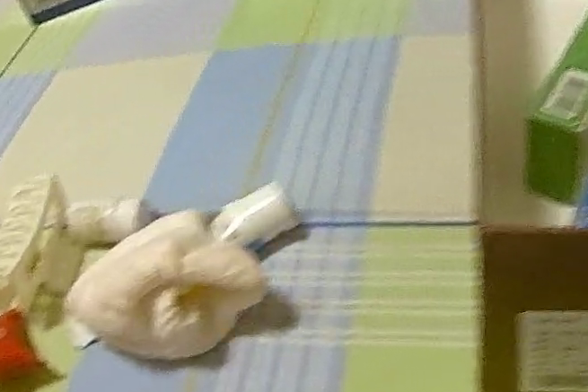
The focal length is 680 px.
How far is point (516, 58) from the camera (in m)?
0.416
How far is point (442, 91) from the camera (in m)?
0.419
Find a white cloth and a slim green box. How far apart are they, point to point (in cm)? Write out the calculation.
White cloth: at (166, 292), depth ≈ 31.2 cm
Slim green box: at (566, 115), depth ≈ 30.2 cm
Difference across the image ≈ 21.2 cm
Depth difference = 31.2 - 30.2 = 1.0 cm
Distance = sqrt(difference across the image^2 + depth difference^2) = sqrt(21.2^2 + 1.0^2) = 21.2 cm
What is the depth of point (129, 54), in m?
0.542
